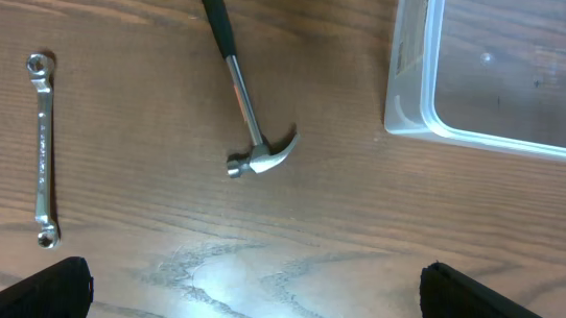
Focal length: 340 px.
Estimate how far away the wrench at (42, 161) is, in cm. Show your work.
True span ≈ 16.8 cm
Opposite edges: (39, 53), (46, 247)
Span in pixels = √((46 − 39)² + (247 − 53)²) = 194 px
Distance from the camera = focal length × true span ÷ span in pixels = 340 × 16.8 ÷ 194 = 29.4 cm
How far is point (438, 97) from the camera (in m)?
0.299
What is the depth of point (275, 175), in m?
0.296
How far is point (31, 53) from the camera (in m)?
0.295
